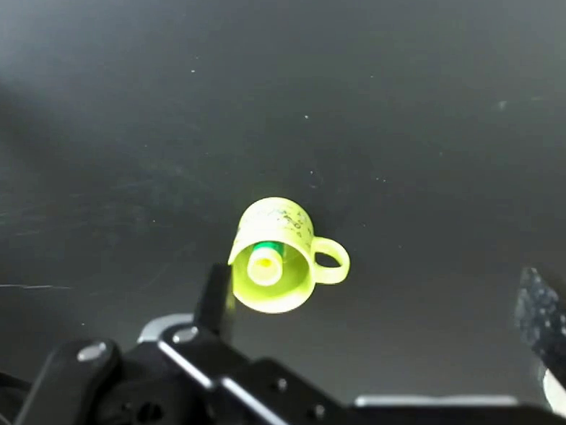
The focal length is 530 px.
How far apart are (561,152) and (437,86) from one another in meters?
0.149

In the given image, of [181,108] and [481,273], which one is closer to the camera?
[181,108]

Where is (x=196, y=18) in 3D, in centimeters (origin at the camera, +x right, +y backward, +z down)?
(-8.2, -50.6, -18.4)

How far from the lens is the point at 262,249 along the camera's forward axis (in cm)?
48.5

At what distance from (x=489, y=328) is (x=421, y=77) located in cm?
32.1

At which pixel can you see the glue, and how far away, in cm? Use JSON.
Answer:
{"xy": [265, 265], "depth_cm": 48.7}

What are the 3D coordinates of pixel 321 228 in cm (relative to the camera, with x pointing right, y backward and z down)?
(4.3, -59.4, 1.8)

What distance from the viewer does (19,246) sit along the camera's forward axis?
620mm

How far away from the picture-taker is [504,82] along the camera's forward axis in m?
0.518

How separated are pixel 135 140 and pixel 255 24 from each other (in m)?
0.173

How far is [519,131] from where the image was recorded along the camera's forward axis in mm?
538

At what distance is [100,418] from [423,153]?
1.634ft

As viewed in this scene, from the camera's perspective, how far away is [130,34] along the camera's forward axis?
0.516 metres

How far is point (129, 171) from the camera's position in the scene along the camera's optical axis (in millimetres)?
573

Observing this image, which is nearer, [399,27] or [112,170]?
[399,27]

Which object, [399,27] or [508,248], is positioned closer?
[399,27]

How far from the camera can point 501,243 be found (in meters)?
0.593

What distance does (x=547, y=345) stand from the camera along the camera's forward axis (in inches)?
5.63
